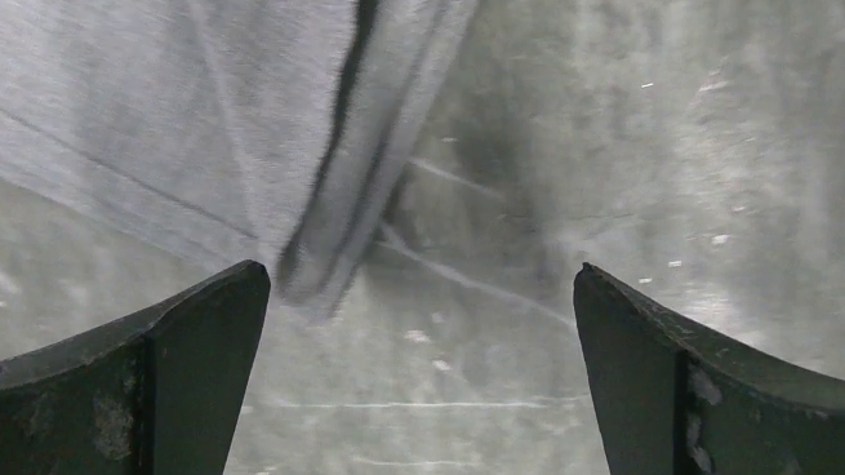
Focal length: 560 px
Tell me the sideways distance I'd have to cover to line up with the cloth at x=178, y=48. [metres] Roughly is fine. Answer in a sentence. The TCP must translate sideways to align with the cloth at x=178, y=48, by 0.08m to the left.
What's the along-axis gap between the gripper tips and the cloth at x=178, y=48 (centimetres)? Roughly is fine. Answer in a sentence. Only counting the approach direction, the cloth at x=178, y=48 is forward of the fingertip plane by 7cm.
